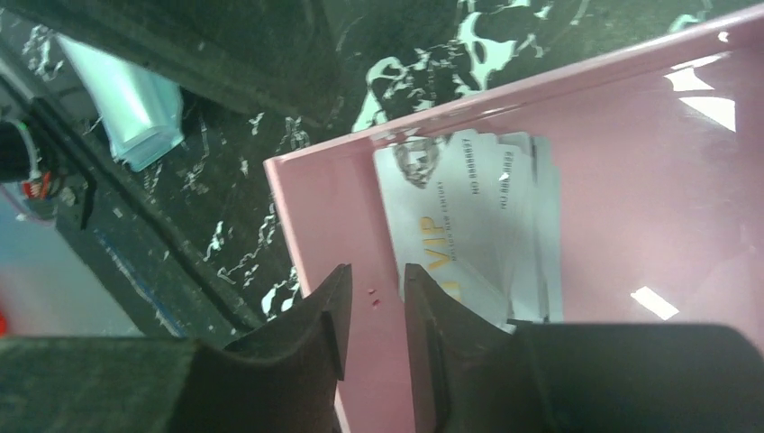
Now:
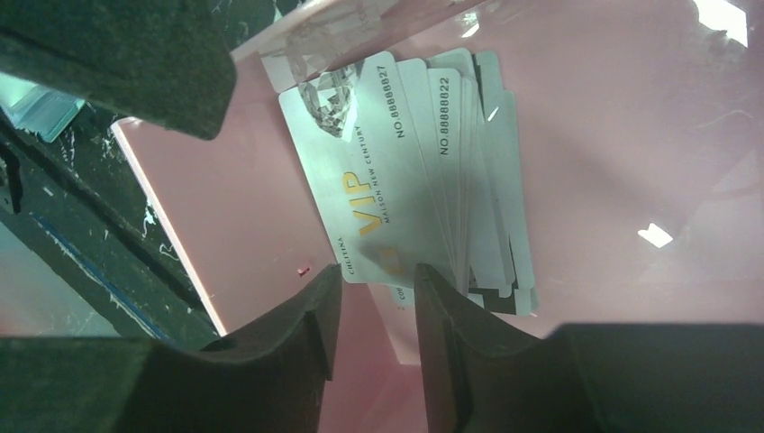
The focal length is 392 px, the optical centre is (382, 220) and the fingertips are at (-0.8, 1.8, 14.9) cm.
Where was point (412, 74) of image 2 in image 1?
[485, 146]
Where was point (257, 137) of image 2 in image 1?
[339, 183]
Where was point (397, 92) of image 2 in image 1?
[476, 159]
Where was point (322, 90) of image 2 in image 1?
[413, 151]
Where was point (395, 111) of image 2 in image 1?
[473, 173]
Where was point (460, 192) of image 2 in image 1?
[512, 240]
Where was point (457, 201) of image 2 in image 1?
[508, 247]
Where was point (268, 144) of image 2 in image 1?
[348, 190]
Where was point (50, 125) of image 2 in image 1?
[142, 158]
